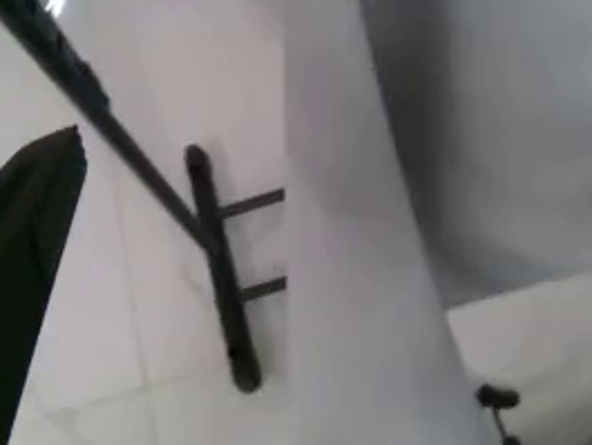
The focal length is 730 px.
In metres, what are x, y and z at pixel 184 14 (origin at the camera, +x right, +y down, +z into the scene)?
(-0.212, -0.396, 1.362)

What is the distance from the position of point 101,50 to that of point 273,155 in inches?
16.48

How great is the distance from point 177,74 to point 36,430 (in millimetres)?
636

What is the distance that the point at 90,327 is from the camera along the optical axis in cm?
116.5

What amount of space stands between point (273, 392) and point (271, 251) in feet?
0.708

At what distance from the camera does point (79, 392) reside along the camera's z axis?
1.126 meters

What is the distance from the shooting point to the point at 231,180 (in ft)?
3.973

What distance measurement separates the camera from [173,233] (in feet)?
3.942

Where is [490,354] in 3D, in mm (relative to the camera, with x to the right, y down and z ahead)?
(276, 186, 1048)

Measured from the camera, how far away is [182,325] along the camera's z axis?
3.737 feet

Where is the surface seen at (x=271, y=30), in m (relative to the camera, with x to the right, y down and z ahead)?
(-0.044, -0.351, 1.307)

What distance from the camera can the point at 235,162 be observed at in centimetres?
122.3

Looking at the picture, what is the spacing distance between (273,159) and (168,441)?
0.463m

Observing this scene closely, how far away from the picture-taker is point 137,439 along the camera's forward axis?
1084 mm

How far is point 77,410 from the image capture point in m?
1.116

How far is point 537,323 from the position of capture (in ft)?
3.460
